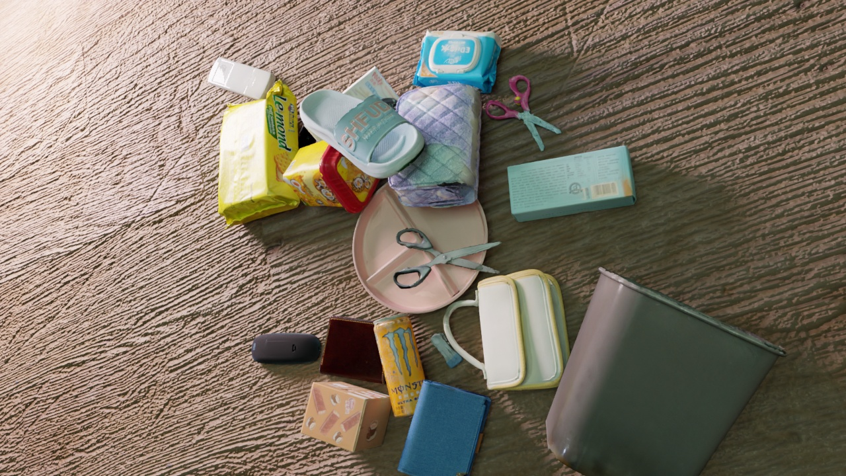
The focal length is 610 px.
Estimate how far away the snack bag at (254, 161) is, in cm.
108.0
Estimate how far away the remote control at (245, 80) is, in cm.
117.7
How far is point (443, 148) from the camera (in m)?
0.898
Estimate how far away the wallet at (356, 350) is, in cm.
96.7
